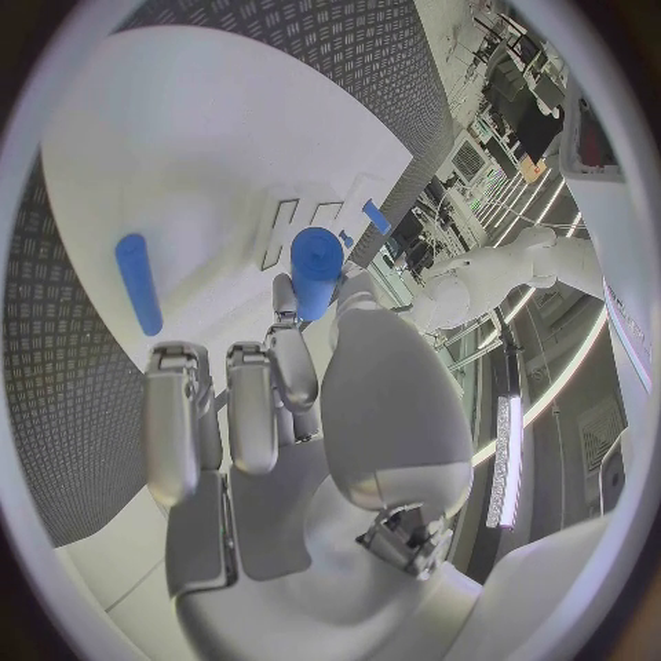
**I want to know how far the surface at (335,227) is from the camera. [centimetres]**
Looking through the camera, the surface at (335,227) is about 22.1 centimetres away.

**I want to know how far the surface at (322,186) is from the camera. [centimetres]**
Looking through the camera, the surface at (322,186) is about 14.7 centimetres away.

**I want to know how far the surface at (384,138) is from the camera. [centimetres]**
Looking through the camera, the surface at (384,138) is about 15.3 centimetres away.

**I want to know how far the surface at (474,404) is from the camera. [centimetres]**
Looking through the camera, the surface at (474,404) is about 206.6 centimetres away.

